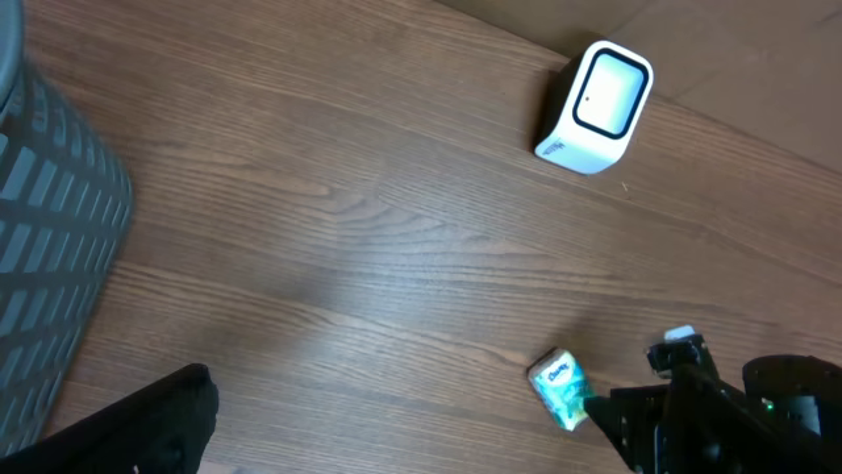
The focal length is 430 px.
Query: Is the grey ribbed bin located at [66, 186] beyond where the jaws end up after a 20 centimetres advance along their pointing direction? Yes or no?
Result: No
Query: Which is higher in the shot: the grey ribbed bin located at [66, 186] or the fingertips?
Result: The grey ribbed bin located at [66, 186] is higher in the shot.
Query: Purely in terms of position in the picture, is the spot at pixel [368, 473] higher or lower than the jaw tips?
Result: The spot at pixel [368, 473] is lower in the picture.
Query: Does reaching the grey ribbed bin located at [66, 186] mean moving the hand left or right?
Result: It's left for the grey ribbed bin located at [66, 186].
